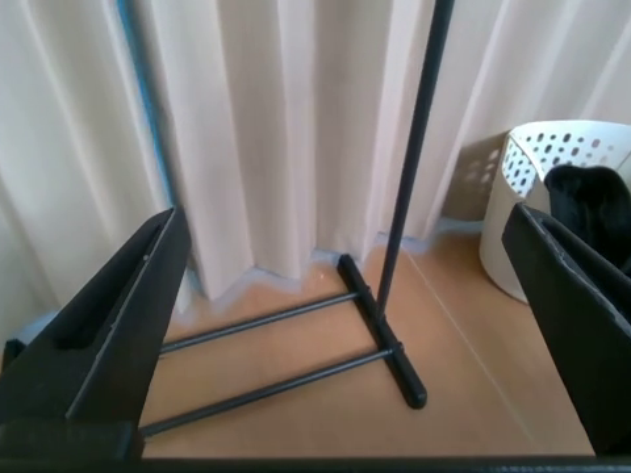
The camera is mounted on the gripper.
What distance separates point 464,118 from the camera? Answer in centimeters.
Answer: 91.7 centimeters
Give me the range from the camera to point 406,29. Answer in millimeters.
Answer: 773 millimeters
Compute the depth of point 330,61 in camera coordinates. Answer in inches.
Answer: 30.4 inches
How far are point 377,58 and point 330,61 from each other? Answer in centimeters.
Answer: 8.6 centimeters
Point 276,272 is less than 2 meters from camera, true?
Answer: yep
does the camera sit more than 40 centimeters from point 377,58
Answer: yep
